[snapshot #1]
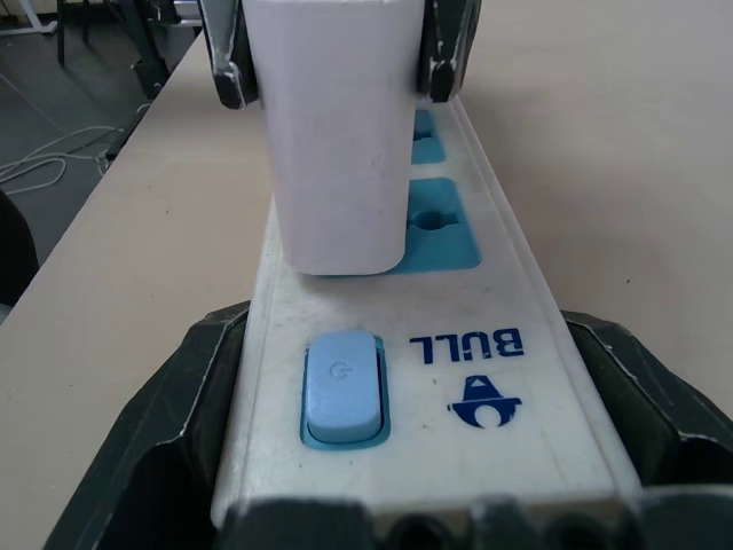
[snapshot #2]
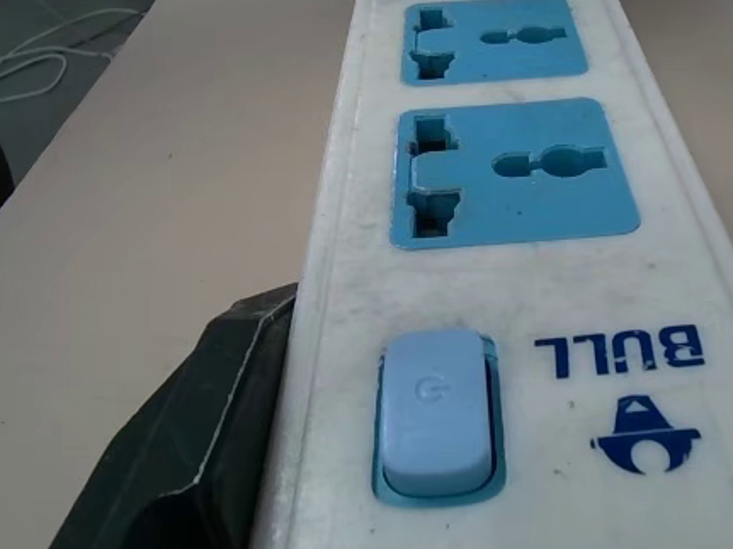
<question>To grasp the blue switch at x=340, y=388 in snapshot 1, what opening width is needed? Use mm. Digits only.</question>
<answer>11</answer>
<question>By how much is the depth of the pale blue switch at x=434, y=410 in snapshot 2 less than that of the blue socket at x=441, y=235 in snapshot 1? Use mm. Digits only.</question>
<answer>30</answer>
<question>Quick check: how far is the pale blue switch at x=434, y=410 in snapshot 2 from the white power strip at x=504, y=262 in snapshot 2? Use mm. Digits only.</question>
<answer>22</answer>
